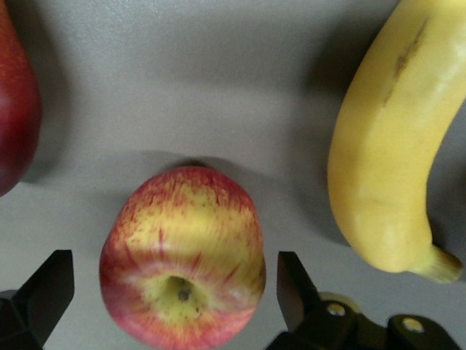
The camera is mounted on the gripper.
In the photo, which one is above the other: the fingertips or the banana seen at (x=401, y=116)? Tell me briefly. In the photo, the banana seen at (x=401, y=116) is above the fingertips.
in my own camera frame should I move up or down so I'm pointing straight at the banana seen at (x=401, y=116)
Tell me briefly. Up.
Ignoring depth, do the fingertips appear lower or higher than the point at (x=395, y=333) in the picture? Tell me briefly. In the picture, the fingertips appear higher than the point at (x=395, y=333).
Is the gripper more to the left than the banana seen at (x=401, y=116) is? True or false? True
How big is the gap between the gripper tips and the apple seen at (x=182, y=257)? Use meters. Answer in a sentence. The gap is 0.045 m.
